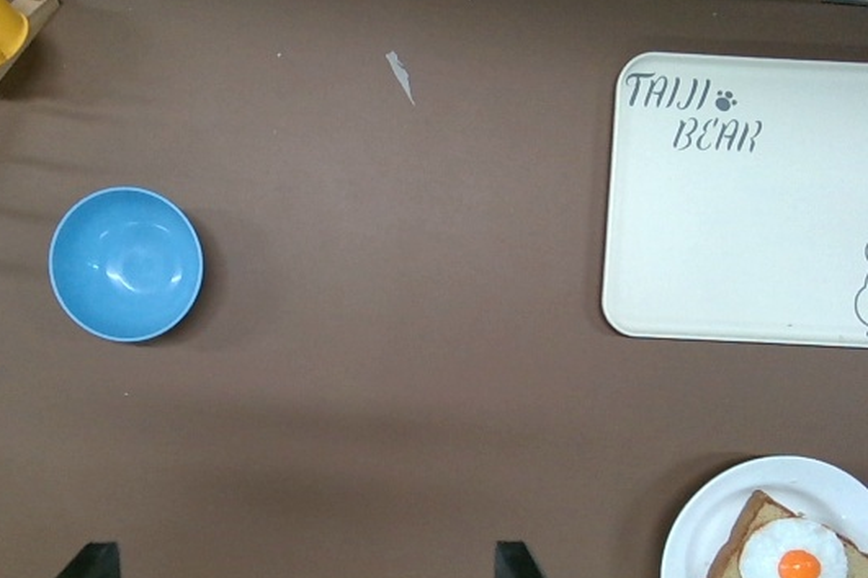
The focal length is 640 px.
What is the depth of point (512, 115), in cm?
59.2
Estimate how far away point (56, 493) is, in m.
0.61
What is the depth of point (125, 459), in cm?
61.0
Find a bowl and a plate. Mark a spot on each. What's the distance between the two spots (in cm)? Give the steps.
Bowl: pixel (125, 263), depth ≈ 58.6 cm
Plate: pixel (814, 489), depth ≈ 58.6 cm
Gap in the image plane ≈ 67.6 cm
Depth gap = 58.6 - 58.6 = 0.0 cm
Distance = √(gap in the image plane² + depth gap²) = √(67.6² + 0.0²) = 67.6 cm
